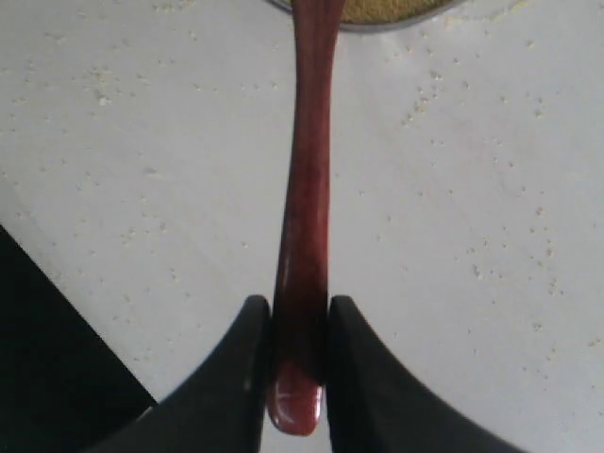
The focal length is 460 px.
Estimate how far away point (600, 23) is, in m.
0.23
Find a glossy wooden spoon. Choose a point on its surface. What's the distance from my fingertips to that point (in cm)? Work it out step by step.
Where the fingertips would meet: pixel (298, 330), depth ≈ 12.0 cm
Glossy wooden spoon: pixel (300, 292), depth ≈ 10.5 cm
Ahead = object depth − fingertip depth = 10.5 − 12.0 = -1.5 cm
Right of the fingertips ≈ 0.1 cm
Down from the fingertips ≈ -1.3 cm
Distance = √(ahead² + right² + down²) = √((-1.5)² + 0.1² + (-1.3)²) = 2.0 cm
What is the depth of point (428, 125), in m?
0.25
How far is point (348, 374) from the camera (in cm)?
8.3
